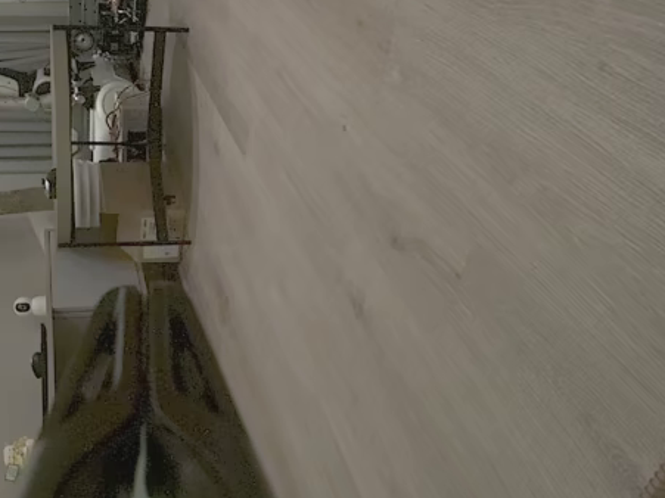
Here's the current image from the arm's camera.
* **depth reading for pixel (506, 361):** 0.9 metres.
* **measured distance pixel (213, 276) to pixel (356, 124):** 1.2 metres.
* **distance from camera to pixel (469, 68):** 0.9 metres.
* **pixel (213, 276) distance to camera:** 2.3 metres.
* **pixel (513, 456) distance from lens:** 0.9 metres.
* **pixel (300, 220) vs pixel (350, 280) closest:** Pixel (350, 280).
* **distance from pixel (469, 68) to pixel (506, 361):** 0.3 metres.
